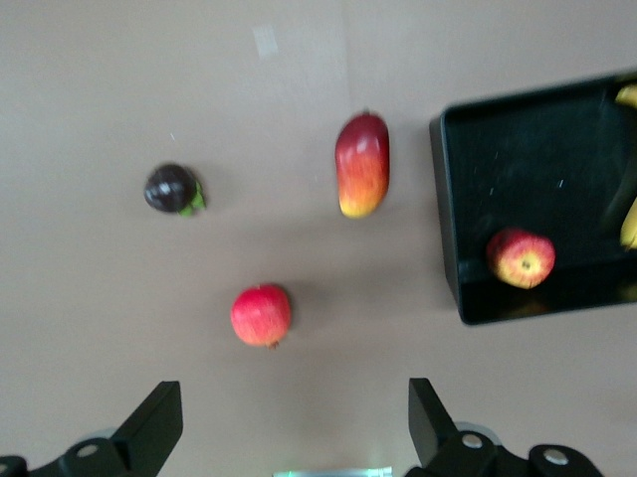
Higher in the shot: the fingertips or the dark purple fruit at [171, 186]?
The dark purple fruit at [171, 186].
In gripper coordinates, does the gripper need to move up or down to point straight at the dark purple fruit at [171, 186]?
Up.
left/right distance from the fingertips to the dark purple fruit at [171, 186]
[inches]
Left 6.5 inches.
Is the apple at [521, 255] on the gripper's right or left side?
Right.
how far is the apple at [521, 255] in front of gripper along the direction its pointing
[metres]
0.282 metres.
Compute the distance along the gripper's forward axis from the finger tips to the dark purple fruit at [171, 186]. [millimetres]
294 millimetres.
